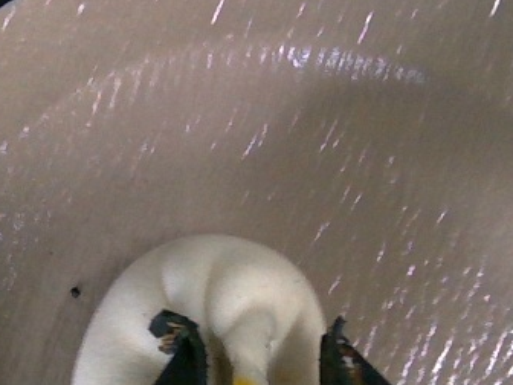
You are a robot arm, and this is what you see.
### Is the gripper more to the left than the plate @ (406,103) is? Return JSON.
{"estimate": true}

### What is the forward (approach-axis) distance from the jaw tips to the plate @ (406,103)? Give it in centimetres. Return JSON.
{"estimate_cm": 5.7}

